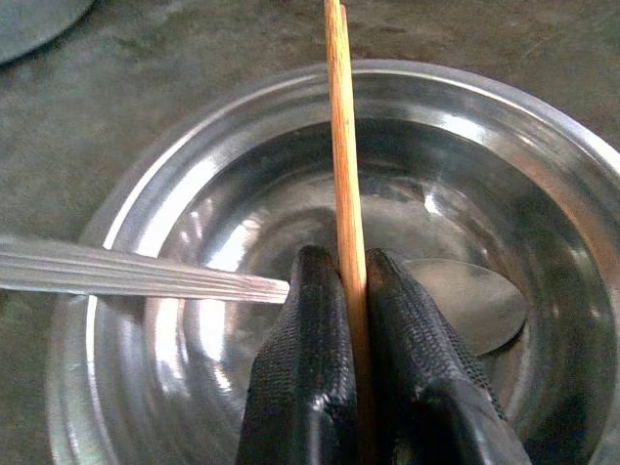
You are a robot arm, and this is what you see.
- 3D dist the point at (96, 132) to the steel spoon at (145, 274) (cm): 13.9
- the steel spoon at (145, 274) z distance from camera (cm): 11.7
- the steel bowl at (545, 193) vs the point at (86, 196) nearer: steel bowl at (545, 193)
